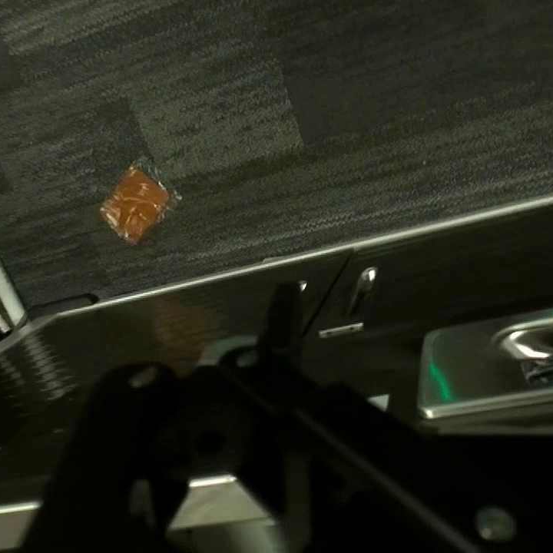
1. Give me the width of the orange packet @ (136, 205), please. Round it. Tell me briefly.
The orange packet @ (136, 205) is approximately 10cm in width.
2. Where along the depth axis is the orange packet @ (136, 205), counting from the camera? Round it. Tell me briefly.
From where the picture was taken, the orange packet @ (136, 205) is about 112cm away.
